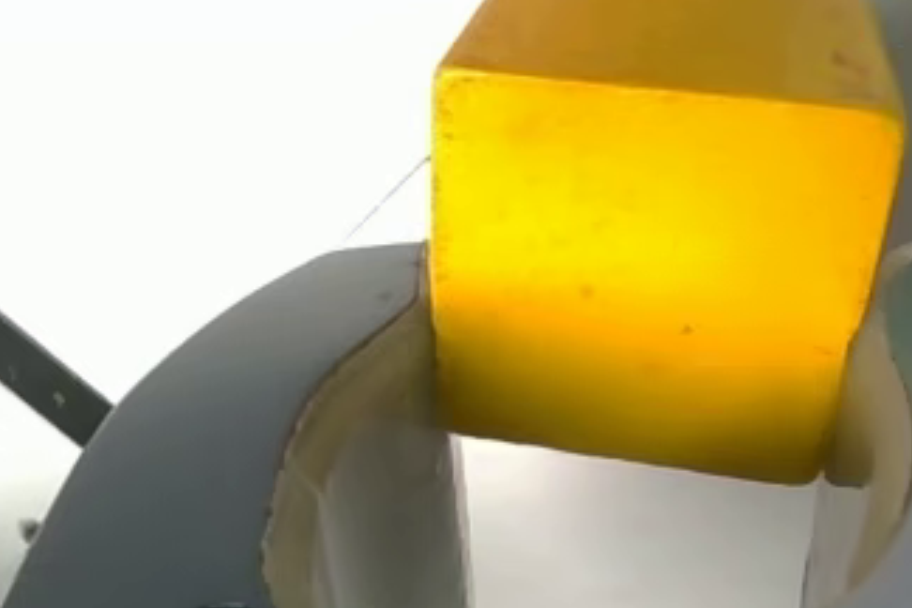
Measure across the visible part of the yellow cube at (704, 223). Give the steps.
True span ≈ 3.9 cm
Endpoints: (433, 201), (884, 238)
Span in the image = √((884 - 433)² + (238 - 201)²) = 453 px
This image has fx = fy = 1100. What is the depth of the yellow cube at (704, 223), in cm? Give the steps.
Depth = focal length × true span / span in the image = 1100 × 3.9 / 453 = 9.5 cm
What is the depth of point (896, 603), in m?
0.066
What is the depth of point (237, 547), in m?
0.080
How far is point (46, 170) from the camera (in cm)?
27.0
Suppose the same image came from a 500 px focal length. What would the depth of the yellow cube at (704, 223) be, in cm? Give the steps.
Depth = focal length × true span / span in the image = 500 × 3.9 / 453 = 4.3 cm
